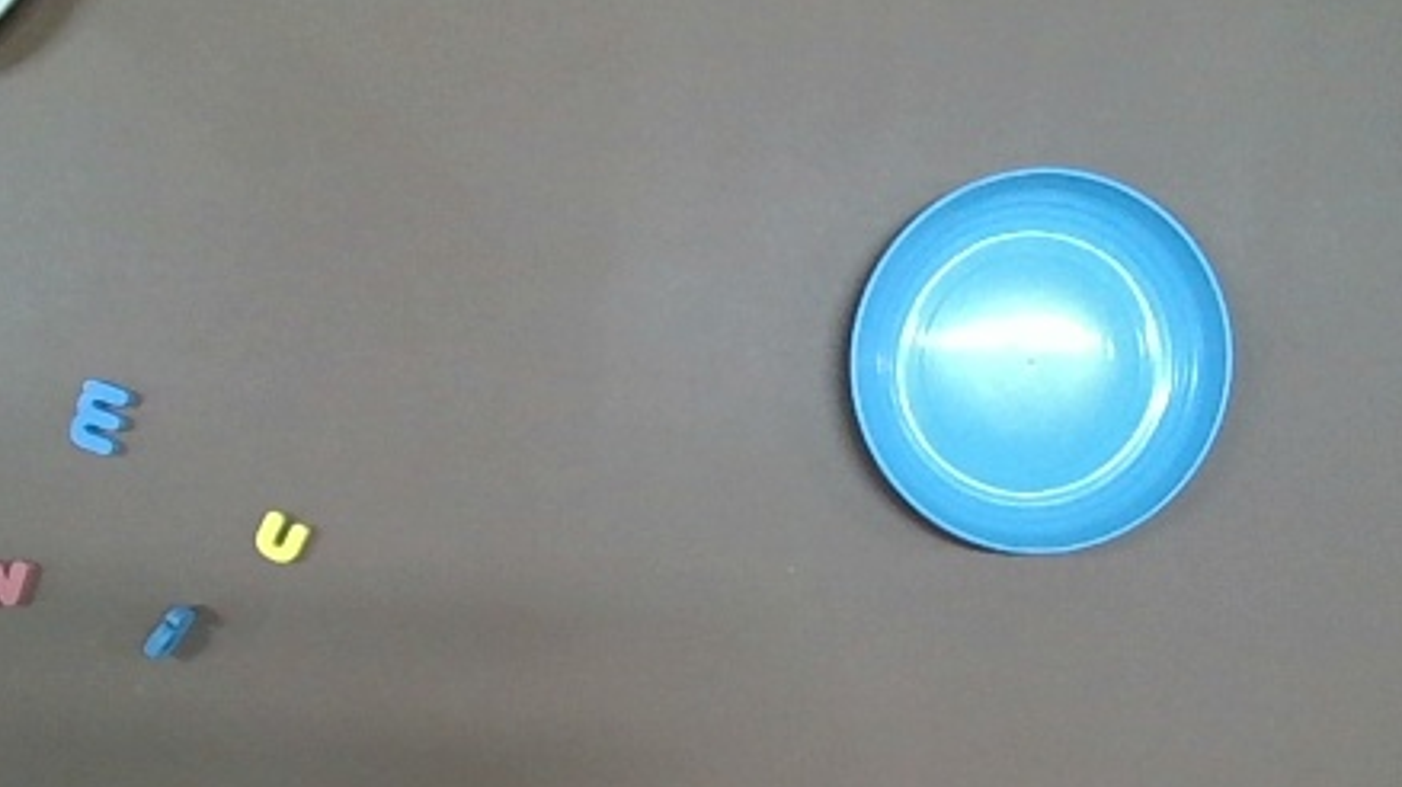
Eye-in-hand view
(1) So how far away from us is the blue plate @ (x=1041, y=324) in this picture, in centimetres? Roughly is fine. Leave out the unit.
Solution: 66
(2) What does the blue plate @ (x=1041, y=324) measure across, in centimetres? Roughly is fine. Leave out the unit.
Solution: 20
